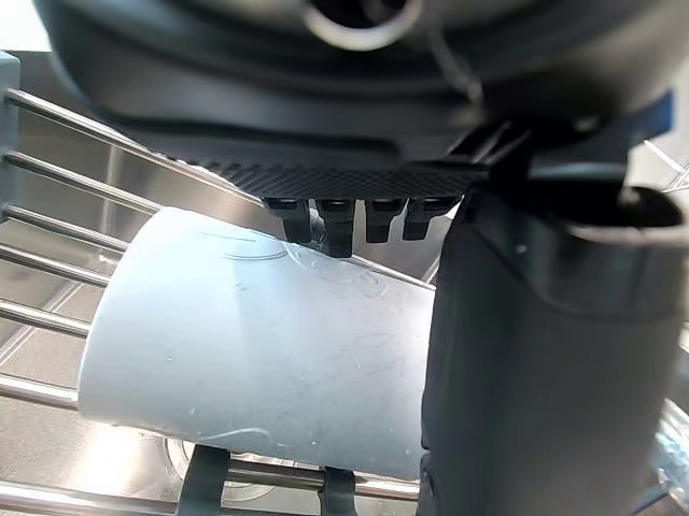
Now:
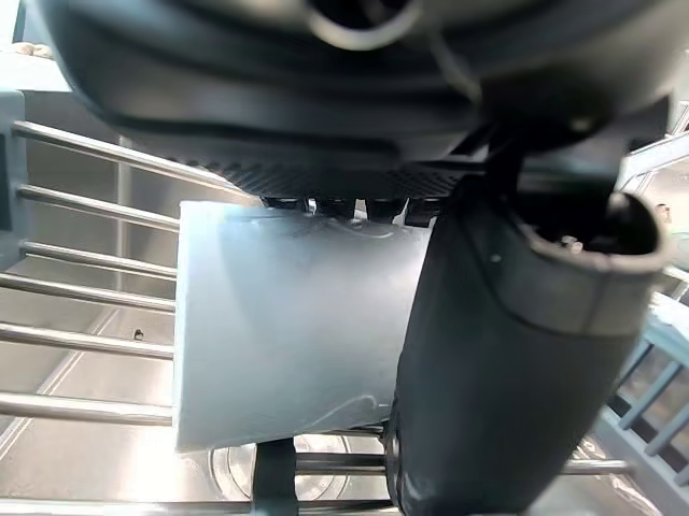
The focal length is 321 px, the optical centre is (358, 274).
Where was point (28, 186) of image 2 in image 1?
[16, 153]
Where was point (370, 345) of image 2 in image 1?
[304, 381]
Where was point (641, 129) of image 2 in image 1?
on the gripper
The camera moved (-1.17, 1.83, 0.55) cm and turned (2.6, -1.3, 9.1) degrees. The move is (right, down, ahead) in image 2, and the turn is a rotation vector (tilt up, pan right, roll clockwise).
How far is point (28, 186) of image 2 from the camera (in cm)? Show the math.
Same point in image 1: (16, 153)
Lens distortion: too large to triangulate
Depth ≈ 15.6 cm
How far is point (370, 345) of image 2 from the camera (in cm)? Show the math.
Same point in image 1: (304, 381)
Lens distortion: small
Without the rotation = (304, 381) rotated by (-2.6, 1.3, -9.1) degrees = (330, 404)
Parallax in y = 404 − 345 = 59 px
Pixels from centre = 404 − 274 = 130 px
Depth = (focal length × move down − pixels from centre × move ahead) ÷ parallax = (321 × 1.83 − 130 × 0.55) ÷ 59 = (587.43 − 71.5) ÷ 59 = 515.93 ÷ 59 = 8.7 cm
